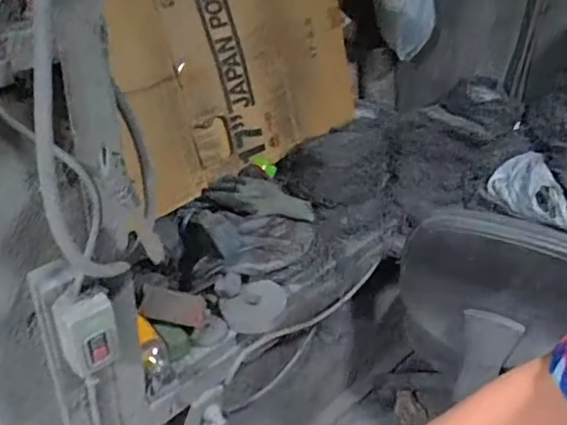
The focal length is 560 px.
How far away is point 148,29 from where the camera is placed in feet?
3.344

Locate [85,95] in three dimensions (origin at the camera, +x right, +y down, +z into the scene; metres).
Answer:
(-0.206, -0.122, 0.582)

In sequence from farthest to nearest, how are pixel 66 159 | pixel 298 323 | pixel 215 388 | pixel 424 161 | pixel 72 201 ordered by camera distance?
pixel 424 161 > pixel 298 323 > pixel 215 388 > pixel 72 201 > pixel 66 159

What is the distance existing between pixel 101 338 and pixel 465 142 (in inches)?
33.45

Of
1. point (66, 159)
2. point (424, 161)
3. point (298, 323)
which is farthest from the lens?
point (424, 161)

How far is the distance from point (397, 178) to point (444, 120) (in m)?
0.152

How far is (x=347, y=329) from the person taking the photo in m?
1.303

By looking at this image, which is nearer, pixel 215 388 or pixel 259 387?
pixel 215 388

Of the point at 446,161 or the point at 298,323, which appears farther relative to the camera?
the point at 446,161

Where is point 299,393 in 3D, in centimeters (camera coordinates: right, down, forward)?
(3.8, 42.5, 131.7)

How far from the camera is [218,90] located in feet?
3.504

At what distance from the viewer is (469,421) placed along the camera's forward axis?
1.250 feet

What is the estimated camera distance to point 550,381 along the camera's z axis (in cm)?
39.1

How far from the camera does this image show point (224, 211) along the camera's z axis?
1022 millimetres

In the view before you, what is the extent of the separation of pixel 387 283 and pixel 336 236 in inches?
12.19

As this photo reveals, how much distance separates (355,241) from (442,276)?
7.75 inches

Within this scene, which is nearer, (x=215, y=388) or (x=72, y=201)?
(x=72, y=201)

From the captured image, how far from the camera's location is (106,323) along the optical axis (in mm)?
678

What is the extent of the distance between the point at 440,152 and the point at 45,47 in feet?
2.883

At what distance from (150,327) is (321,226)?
37.4cm

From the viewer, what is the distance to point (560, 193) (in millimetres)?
1114

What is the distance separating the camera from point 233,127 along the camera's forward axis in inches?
43.89

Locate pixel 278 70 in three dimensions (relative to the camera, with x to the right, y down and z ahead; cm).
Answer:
(-1.1, -29.8, 117.7)
